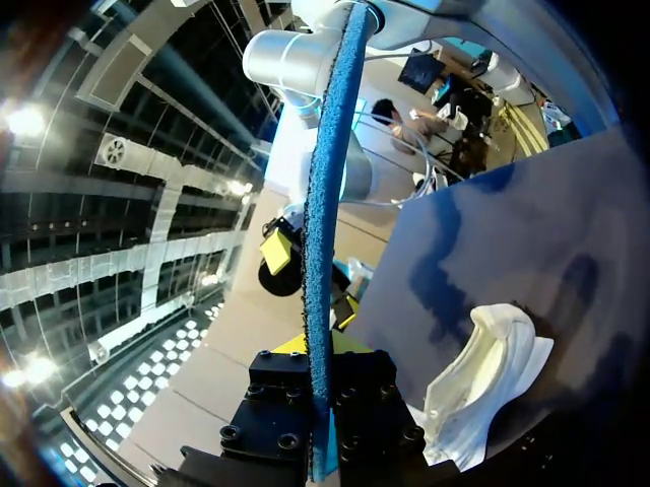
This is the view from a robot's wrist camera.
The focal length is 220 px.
**Question:** what is the distance from camera to the spot at pixel (280, 188) minus the distance to the insole at (325, 203)
Report lengths in centimeters.
**Answer:** 221

**Question:** what is the distance from camera to the spot at pixel (450, 371) minus the distance to the spot at pixel (324, 271)
Report lengths in centimeters.
**Answer:** 12

**Question:** what is the distance from camera to the spot at pixel (200, 179) minus the distance to the spot at pixel (226, 89)
Report lengths in centimeters.
**Answer:** 107

